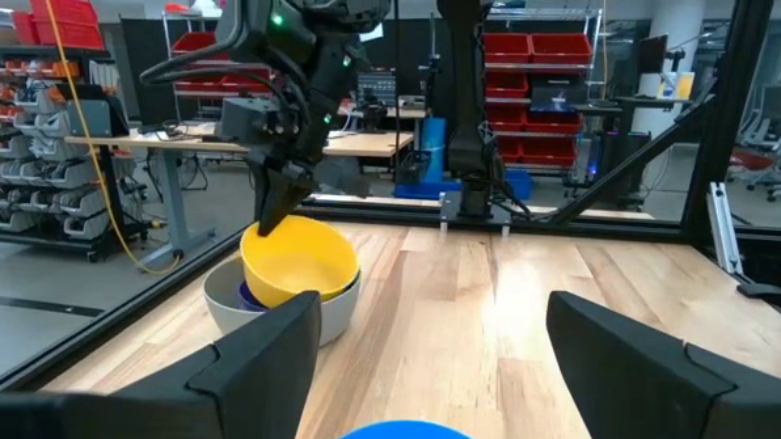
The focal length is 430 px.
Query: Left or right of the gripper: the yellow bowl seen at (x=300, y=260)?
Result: Left
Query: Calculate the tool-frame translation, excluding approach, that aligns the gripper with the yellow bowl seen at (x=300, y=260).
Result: Left: 12.2 cm; down: 12.9 cm
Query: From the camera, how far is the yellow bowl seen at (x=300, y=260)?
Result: Roughly 47.6 cm
